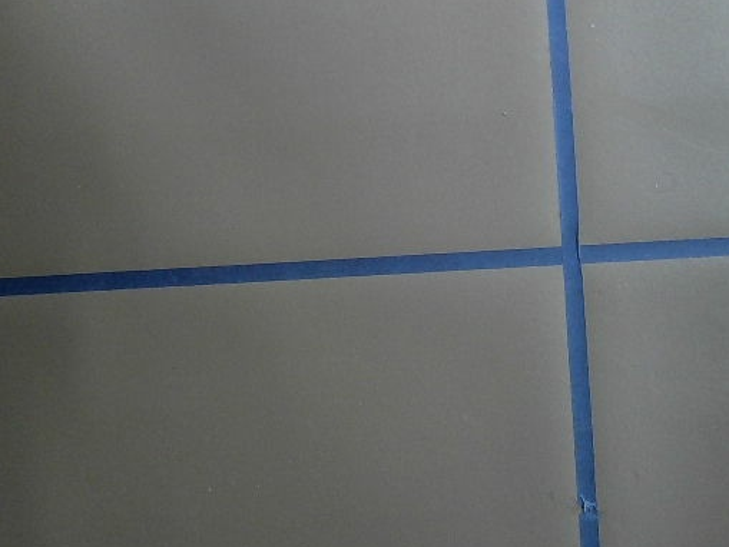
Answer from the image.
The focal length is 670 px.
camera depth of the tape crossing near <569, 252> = 0.353 metres
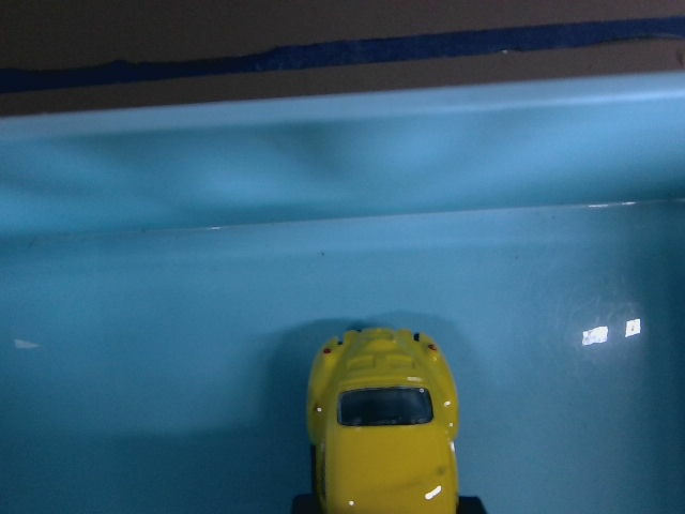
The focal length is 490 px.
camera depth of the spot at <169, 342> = 0.186 metres
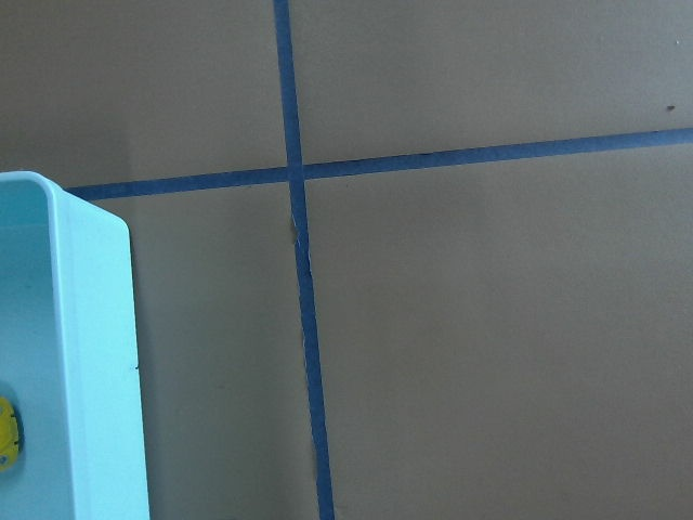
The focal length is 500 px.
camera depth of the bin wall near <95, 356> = 0.270 metres
